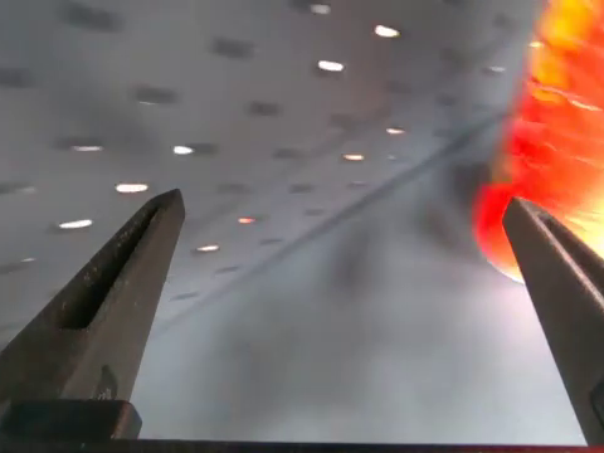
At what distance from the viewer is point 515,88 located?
20.3cm

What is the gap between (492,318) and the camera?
0.591 ft

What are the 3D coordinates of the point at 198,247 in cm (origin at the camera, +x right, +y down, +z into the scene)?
(-4.3, 0.9, 17.6)

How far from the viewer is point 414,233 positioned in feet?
0.673

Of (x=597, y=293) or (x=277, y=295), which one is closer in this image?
(x=597, y=293)

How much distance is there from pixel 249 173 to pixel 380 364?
0.100m

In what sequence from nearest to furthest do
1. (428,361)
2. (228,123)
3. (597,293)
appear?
(597,293)
(228,123)
(428,361)

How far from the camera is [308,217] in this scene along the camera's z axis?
19.8 centimetres

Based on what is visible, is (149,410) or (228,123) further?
(149,410)

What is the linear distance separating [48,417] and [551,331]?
0.104m

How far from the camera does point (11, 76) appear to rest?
0.314 feet

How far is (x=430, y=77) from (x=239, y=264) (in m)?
0.118

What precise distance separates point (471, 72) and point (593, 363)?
13.2 centimetres

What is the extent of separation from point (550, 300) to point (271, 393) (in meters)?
0.127

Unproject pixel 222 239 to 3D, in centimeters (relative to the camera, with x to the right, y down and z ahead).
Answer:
(-3.4, 0.6, 18.0)

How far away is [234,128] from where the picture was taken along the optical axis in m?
0.139

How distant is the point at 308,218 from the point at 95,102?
110 millimetres

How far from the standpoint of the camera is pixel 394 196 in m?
0.215

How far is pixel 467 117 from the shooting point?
200 mm

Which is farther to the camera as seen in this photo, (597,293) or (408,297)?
(408,297)

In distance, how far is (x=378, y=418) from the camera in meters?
0.172

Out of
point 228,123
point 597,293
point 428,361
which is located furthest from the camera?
point 428,361

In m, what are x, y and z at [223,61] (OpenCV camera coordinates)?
(-0.022, -0.047, 0.119)
